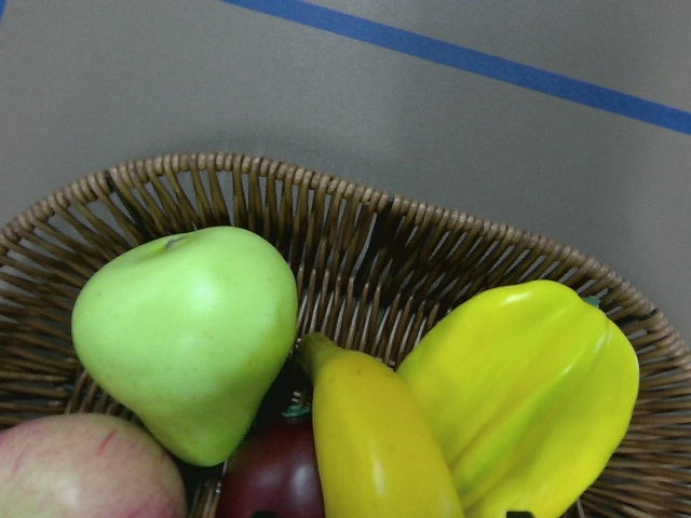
(1) The wicker basket at (356, 206) vs the green apple at (185, 325): how much deeper into the scene is the first?
a. 3.3 cm
b. 1.6 cm
Solution: a
(2) I'd like the distance from the camera to the red apple at (76, 475).
a. 32.0 cm
b. 15.0 cm
Solution: b
(3) Depth-wise, pixel (654, 217) or the yellow star fruit at (529, 390): which comes first?
a. pixel (654, 217)
b. the yellow star fruit at (529, 390)
Solution: b
(4) Less than 30 cm from the camera: is that where pixel (241, 82) is?
a. No
b. Yes
Solution: b
